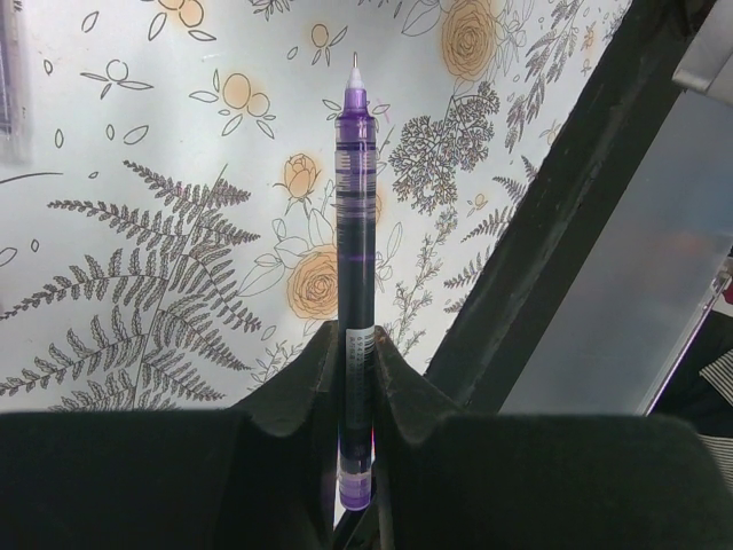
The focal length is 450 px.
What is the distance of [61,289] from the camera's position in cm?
16.2

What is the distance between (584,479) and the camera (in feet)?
0.101

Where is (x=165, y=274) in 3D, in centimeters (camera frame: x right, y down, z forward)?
(-7.8, -0.2, 18.2)

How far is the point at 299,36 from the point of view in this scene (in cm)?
17.9

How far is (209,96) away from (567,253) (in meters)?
0.303

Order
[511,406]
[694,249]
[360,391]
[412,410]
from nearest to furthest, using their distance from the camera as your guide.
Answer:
[412,410]
[360,391]
[511,406]
[694,249]

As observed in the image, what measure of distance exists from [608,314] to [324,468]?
453 millimetres

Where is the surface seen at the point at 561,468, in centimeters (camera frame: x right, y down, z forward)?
(1.4, 1.3, 3.1)

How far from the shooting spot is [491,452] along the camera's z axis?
0.105 ft

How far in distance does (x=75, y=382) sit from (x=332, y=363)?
12.8 centimetres

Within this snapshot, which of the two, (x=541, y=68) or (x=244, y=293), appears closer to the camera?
(x=244, y=293)

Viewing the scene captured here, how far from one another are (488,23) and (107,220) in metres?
0.207

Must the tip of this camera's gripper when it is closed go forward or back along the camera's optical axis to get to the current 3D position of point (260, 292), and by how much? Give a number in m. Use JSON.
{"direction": "forward", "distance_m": 0.061}

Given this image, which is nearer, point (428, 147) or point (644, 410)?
point (428, 147)

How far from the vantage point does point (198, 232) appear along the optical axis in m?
0.184

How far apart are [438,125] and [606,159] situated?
0.620 ft

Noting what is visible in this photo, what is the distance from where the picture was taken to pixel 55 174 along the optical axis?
0.149 m

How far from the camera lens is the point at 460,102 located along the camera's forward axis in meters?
0.241

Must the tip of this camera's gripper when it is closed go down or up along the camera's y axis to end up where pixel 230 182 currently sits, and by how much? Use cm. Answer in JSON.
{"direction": "up", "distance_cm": 5.8}

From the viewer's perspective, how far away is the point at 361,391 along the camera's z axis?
0.120 meters

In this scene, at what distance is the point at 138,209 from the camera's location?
6.59 inches

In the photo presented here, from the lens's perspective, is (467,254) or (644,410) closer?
(467,254)

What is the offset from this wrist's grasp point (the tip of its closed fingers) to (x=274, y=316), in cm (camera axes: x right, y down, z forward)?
(-3.9, 0.0, 7.0)

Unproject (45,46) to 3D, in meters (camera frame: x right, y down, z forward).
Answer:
(-0.096, -0.071, 0.136)

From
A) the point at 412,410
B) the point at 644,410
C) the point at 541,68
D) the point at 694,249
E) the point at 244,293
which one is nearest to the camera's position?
the point at 412,410

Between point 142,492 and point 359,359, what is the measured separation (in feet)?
0.292

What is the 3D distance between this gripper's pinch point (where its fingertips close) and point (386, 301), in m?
0.114
